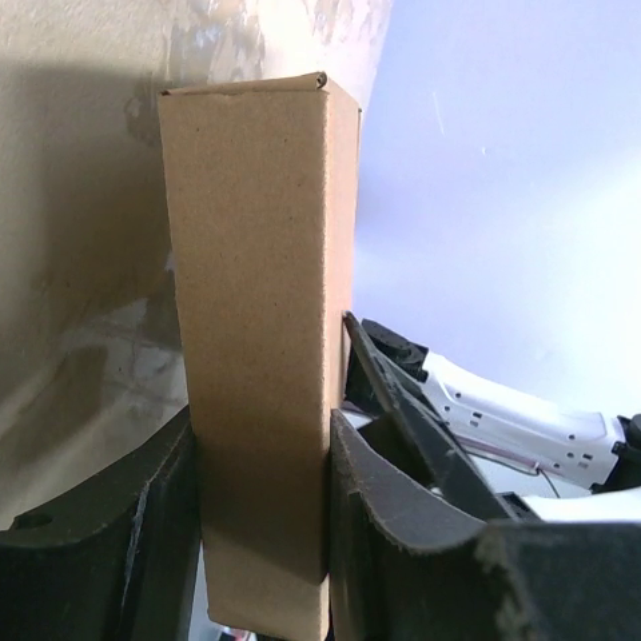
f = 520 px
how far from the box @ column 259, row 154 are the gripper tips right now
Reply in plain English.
The distance separating the box from the fingertips is 0.079 m.

